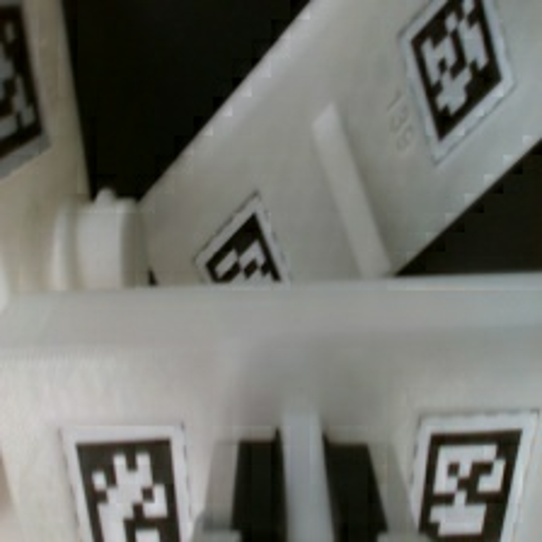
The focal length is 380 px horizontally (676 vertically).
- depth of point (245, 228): 12 centimeters
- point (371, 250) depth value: 11 centimeters
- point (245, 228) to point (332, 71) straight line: 4 centimeters
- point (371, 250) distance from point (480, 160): 4 centimeters
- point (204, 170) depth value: 12 centimeters
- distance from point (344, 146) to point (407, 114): 2 centimeters
